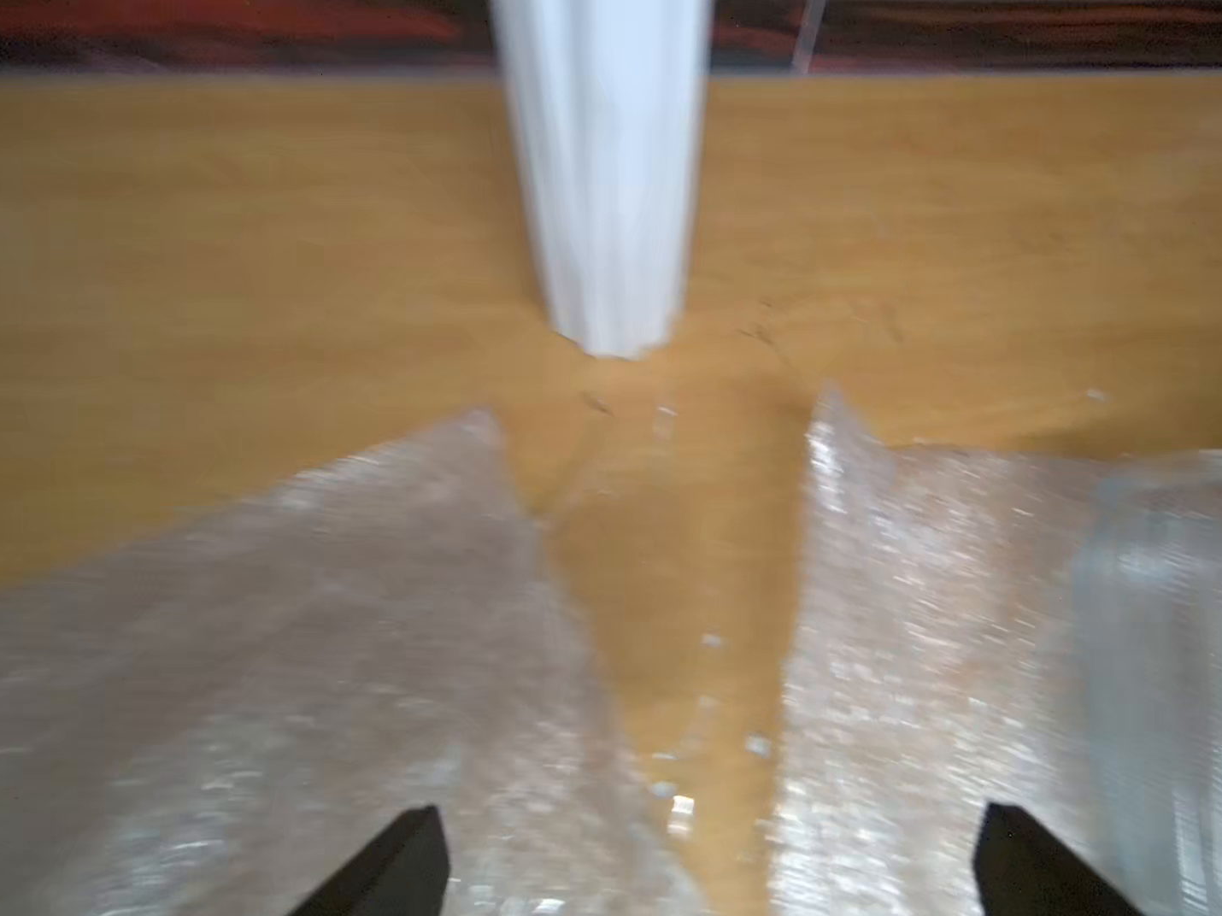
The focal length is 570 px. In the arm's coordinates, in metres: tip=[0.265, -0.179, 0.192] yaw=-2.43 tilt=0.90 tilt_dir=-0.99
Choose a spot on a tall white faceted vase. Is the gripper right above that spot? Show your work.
Tall white faceted vase: pixel (602, 55)
Spot straight below the gripper: (625, 800)
Error right in the image ≈ -0.026 m
Error up in the image ≈ 0.210 m
Image right, in the arm's axes = (cos(yaw), sin(yaw)) = (cos(-2.43), sin(-2.43)) = (-0.757, -0.653)
Image up, in the arm's axes = (-sin(yaw), cos(yaw)) = (0.653, -0.757)
Move = error right · image right + error up · image up = -0.026 · (-0.757, -0.653) + 0.210 · (0.653, -0.757) = (0.157, -0.142) m
Target = tip + move = (0.265, -0.179) + (0.157, -0.142) = (0.422, -0.321) m
Length of the move = √(0.157² + (-0.142)²) = 0.212 m
Lined up (within 0.02 m)? 0.212 ≥ 0.02, so no
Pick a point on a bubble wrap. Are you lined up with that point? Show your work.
Bubble wrap: pixel (146, 735)
Spot straight below the gripper: (625, 800)
Error right in the image ≈ -0.208 m
Error up in the image ≈ 0.026 m
Image right, in the arm's axes = (cos(yaw), sin(yaw)) = (cos(-2.43), sin(-2.43)) = (-0.757, -0.653)
Image up, in the arm's axes = (-sin(yaw), cos(yaw)) = (0.653, -0.757)
Move = error right · image right + error up · image up = -0.208 · (-0.757, -0.653) + 0.026 · (0.653, -0.757) = (0.174, 0.116) m
Target = tip + move = (0.265, -0.179) + (0.174, 0.116) = (0.439, -0.063) m
Length of the move = √(0.174² + 0.116²) = 0.209 m
Lined up (within 0.02 m)? 0.209 ≥ 0.02, so no
